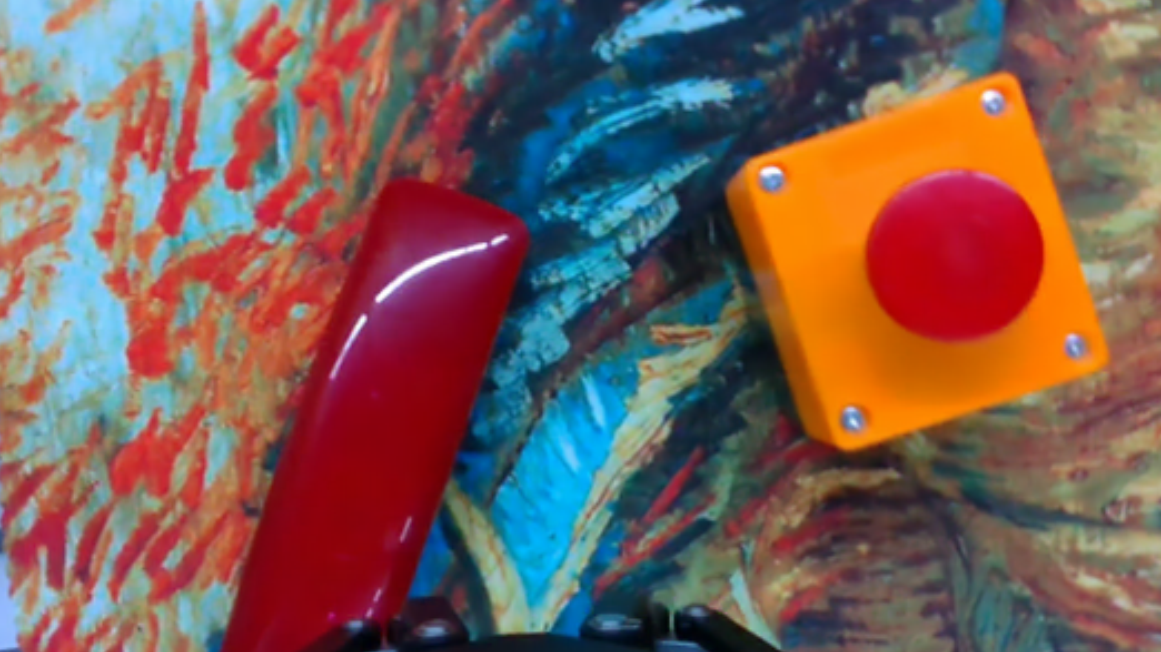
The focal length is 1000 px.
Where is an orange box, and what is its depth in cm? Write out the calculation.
Location: (886, 381)
Edges: (866, 120), (965, 411)
Size in the image = sqrt((965 - 866)**2 + (411 - 120)**2) = 307 px
True size ~ 7.8 cm
Distance = focal length * true size / size in the image = 1000 * 7.8 / 307 = 25.4 cm
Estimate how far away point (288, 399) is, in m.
0.328
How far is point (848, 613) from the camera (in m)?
0.320
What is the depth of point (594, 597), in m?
0.324
